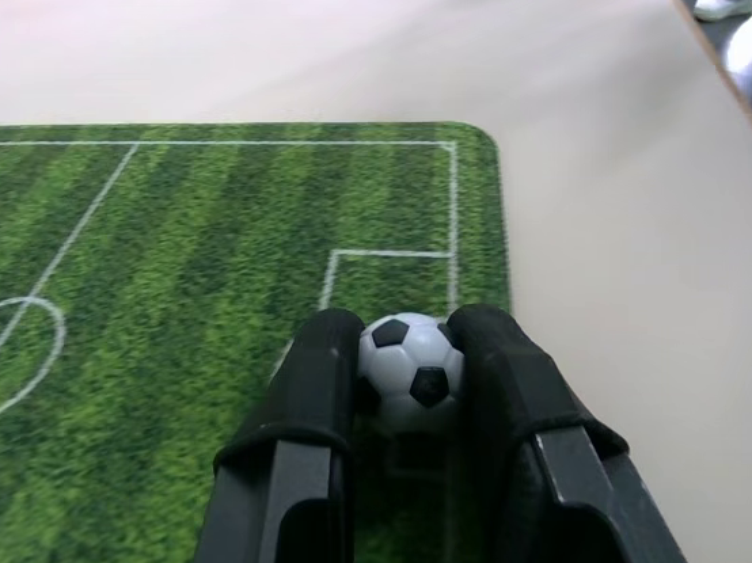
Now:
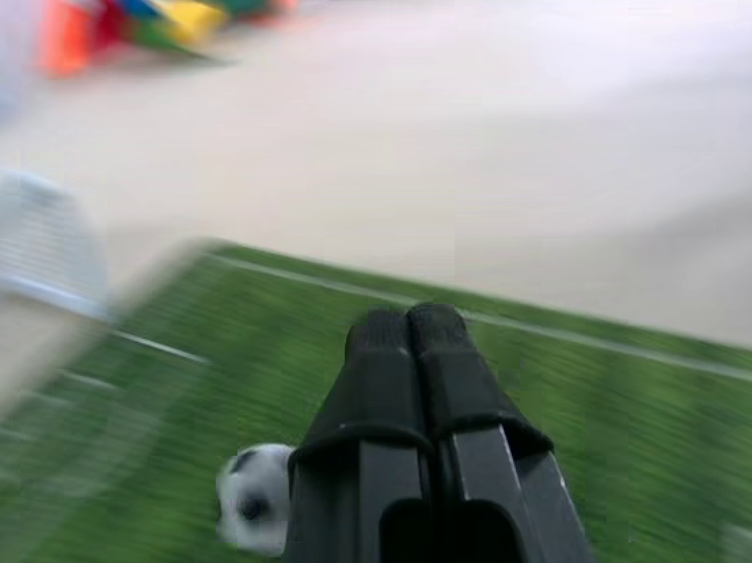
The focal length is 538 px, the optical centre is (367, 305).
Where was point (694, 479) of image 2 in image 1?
[310, 225]
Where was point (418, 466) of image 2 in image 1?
on the gripper
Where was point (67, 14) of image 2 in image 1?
out of view
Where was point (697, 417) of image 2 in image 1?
[323, 180]
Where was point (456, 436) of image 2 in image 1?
on the gripper
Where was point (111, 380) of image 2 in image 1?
out of view
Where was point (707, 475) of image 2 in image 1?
[322, 219]
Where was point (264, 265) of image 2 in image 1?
out of view
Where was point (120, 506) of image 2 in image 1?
out of view
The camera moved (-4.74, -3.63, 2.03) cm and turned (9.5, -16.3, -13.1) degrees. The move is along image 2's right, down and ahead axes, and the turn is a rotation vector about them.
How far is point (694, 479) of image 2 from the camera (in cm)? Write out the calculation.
Match in image 1: (310, 225)
Lens distortion: small
Without the rotation = (310, 225) rotated by (-9.5, 16.3, 13.1) degrees = (473, 321)
Disparity in x = 473 - 694 = -221 px
Pixels from centre = 473 - 367 = 106 px
Depth = (focal length * move right - pixels from centre * move ahead) / disparity = (538 * (-4.74) - 106 * 2.03) / (-221) = (-2550.12 - 215.18) / (-221) = -2765.3 / (-221) = 12.5 cm
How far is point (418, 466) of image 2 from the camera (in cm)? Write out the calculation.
Match in image 1: it moves with the camera, so can't triangulate
Depth ~ 6.2 cm
